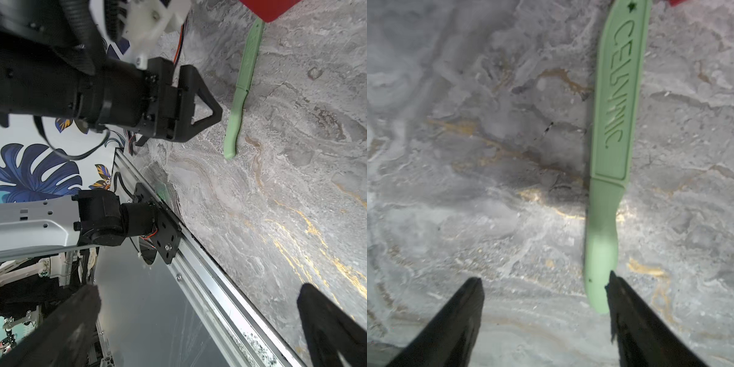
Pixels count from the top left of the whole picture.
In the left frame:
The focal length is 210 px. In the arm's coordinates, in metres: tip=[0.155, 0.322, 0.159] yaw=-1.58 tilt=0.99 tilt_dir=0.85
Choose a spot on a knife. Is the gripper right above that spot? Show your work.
Knife: at (243, 86)
Going straight down, the gripper lands at: (323, 250)
Error right in the image ≈ -0.080 m
Error up in the image ≈ 0.182 m
Image right, in the arm's axes = (cos(yaw), sin(yaw)) = (cos(-1.58), sin(-1.58)) = (-0.009, -1.000)
Image up, in the arm's axes = (-sin(yaw), cos(yaw)) = (1.000, -0.009)
Move = error right × image right + error up × image up = -0.080 × (-0.009, -1.000) + 0.182 × (1.000, -0.009) = (0.183, 0.078) m
Target = tip + move = (0.155, 0.322) + (0.183, 0.078) = (0.338, 0.400) m
Length of the move = √(0.183² + 0.078²) = 0.199 m
Lined up (within 0.02 m)? 0.199 ≥ 0.02, so no
